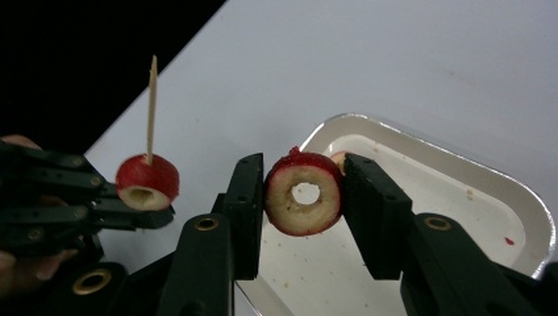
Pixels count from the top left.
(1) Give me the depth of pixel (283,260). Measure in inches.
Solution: Roughly 8.0 in.
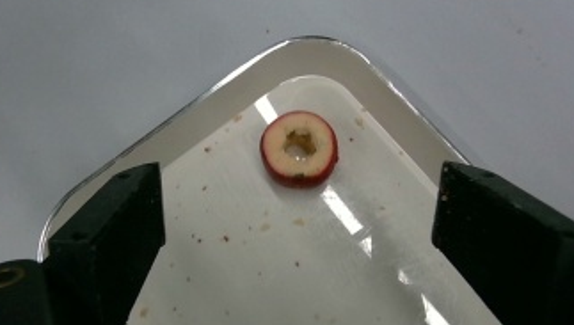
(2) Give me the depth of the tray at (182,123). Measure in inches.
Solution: Roughly 6.0 in.
